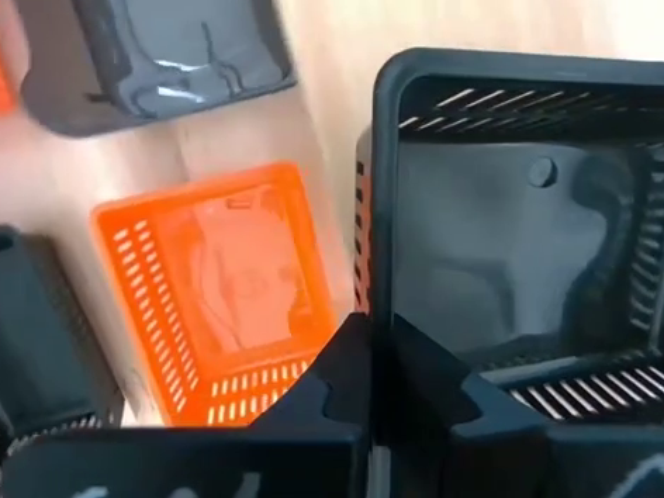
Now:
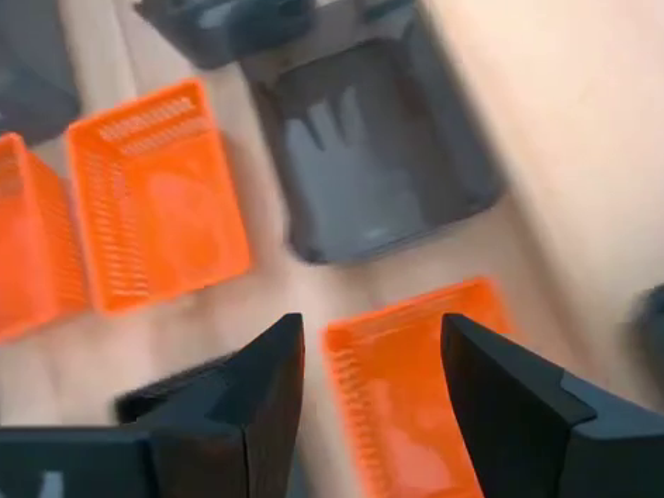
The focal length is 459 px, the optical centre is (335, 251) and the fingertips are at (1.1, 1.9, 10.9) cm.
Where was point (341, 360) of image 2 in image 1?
[120, 243]
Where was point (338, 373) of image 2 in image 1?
[116, 255]
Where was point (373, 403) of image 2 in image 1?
[169, 277]
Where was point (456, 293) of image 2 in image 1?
[262, 177]
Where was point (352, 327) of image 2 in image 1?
[133, 209]
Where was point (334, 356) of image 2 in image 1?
[110, 239]
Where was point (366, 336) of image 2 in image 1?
[153, 213]
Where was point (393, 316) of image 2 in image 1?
[184, 197]
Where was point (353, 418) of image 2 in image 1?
[139, 298]
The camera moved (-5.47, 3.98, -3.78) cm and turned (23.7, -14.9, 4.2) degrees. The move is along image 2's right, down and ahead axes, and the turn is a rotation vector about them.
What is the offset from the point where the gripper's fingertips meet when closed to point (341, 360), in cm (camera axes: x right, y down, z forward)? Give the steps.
In image 1: (120, 243)
Lens distortion: small
With the camera's turn undone = (120, 243) rotated by (-23.7, 14.9, -4.2) degrees = (249, 448)
Disparity in x = 249 - 341 = -92 px
Pixels from centre = 249 - 335 = -86 px
Depth = (focal length * move right - pixels from centre * move ahead) / disparity = (459 * (-5.47) - (-86) * (-3.78)) / (-92) = (-2510.73 - 325.08) / (-92) = -2835.81 / (-92) = 30.8 cm
Right of the camera = (x - centre x) * depth / focal length = (341 - 335) * 30.8 / 459 = 0.4 cm
Down from the camera = (y - centre y) * depth / focal length = (360 - 251) * 30.8 / 459 = 7.3 cm
Offset = (right, down, depth) - fingertips = (0.4, 7.3, 30.8) - (1.1, 1.9, 10.9) = (-0.7, 5.4, 19.9) cm
Between the fingers? no
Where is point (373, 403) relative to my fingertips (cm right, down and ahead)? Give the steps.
In image 1: (169, 277)
Lens distortion: small
With the camera's turn undone = (169, 277) rotated by (-23.7, 14.9, -4.2) degrees = (295, 486)
Disparity in y = 486 - 403 = 83 px
Pixels from centre = 486 - 251 = 235 px
Depth = (focal length * move down - pixels from centre * move ahead) / disparity = (459 * 3.98 - 235 * (-3.78)) / 83 = (1826.82 - (-888.3)) / 83 = 2715.12 / 83 = 32.7 cm
Right of the camera = (x - centre x) * depth / focal length = (373 - 335) * 32.7 / 459 = 2.7 cm
Down from the camera = (y - centre y) * depth / focal length = (403 - 251) * 32.7 / 459 = 10.8 cm
Offset = (right, down, depth) - fingertips = (2.7, 10.8, 32.7) - (1.1, 1.9, 10.9) = (1.6, 8.9, 21.8) cm
Between the fingers? no
